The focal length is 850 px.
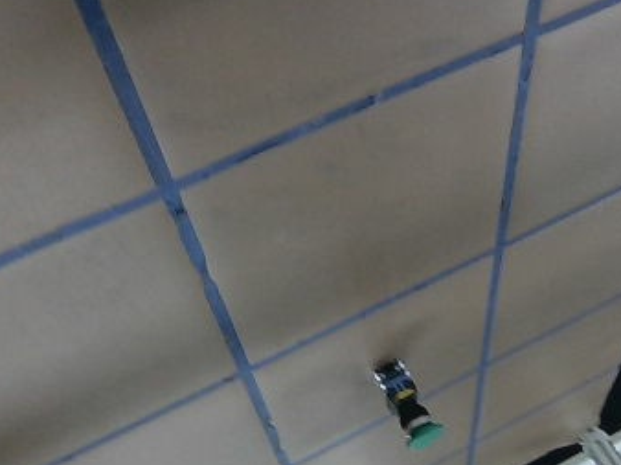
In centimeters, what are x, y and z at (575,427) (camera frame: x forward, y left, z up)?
(161.9, -52.1, -38.1)

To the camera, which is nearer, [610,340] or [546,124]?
[546,124]

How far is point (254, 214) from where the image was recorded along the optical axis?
594mm

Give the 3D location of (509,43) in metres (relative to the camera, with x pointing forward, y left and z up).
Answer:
(0.566, -0.132, 0.125)

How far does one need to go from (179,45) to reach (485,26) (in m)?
0.203

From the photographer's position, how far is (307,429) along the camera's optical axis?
3.205 ft

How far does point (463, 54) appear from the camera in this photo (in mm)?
553

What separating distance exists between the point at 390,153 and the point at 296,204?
0.076 meters

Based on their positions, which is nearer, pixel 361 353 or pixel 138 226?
pixel 138 226

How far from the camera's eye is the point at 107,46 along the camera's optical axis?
428 mm

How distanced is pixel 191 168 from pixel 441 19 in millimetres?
175

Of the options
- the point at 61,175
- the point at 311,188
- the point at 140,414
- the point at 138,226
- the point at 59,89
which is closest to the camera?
the point at 59,89

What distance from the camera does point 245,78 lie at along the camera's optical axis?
1.590 ft

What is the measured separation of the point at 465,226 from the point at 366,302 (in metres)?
0.115

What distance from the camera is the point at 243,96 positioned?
49.7 cm

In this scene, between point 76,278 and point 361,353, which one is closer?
point 76,278

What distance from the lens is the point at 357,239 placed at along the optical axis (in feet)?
2.248

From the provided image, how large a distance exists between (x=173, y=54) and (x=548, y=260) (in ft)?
1.854

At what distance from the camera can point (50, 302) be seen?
1.873 ft

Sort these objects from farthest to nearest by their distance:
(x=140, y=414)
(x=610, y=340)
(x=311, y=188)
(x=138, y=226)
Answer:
(x=610, y=340)
(x=140, y=414)
(x=311, y=188)
(x=138, y=226)

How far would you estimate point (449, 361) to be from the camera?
1.018 meters

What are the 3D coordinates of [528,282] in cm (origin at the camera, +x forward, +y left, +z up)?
(92.7, -24.0, -5.4)

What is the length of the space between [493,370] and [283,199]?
62.2 cm
